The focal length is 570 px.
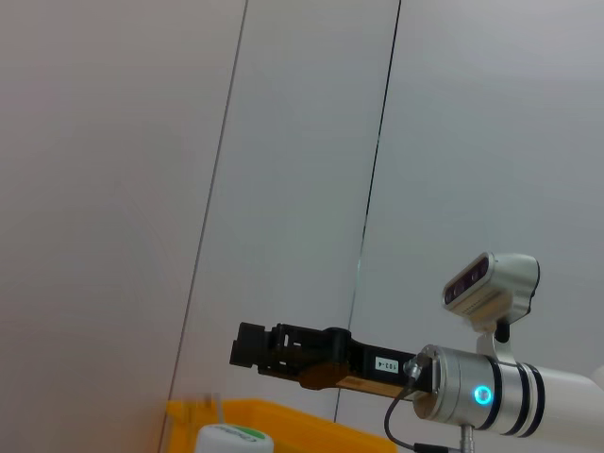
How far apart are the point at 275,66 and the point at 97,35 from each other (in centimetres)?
27.6

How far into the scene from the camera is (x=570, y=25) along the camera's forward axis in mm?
895

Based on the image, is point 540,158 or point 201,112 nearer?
point 201,112

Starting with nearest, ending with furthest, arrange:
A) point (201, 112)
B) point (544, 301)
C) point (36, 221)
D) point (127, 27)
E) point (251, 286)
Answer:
point (36, 221) → point (127, 27) → point (201, 112) → point (251, 286) → point (544, 301)

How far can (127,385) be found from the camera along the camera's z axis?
54.6 centimetres

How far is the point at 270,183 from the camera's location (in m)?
0.727

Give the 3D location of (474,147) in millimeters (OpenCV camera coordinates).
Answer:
(286, -130, 924)

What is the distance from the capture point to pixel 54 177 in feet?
1.505

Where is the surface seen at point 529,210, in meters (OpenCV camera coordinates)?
(0.351, -0.027, 0.868)

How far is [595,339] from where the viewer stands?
79.6 centimetres

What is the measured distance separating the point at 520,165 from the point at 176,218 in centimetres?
56.1

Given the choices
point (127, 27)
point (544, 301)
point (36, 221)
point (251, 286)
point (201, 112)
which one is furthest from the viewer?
point (544, 301)

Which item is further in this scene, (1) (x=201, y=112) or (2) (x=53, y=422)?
(1) (x=201, y=112)

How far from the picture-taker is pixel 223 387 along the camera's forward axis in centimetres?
67.5

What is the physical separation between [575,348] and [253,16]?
61.6 cm

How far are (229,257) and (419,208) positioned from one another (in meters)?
0.401

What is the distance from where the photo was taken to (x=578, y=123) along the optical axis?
86.2cm

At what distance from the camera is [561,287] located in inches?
32.64

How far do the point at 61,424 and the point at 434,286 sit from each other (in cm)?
59.8

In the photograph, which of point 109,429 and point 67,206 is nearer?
point 67,206

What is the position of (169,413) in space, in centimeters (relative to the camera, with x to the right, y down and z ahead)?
(-12.0, 17.6, 54.9)

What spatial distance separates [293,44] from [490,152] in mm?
370

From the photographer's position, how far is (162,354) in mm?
583
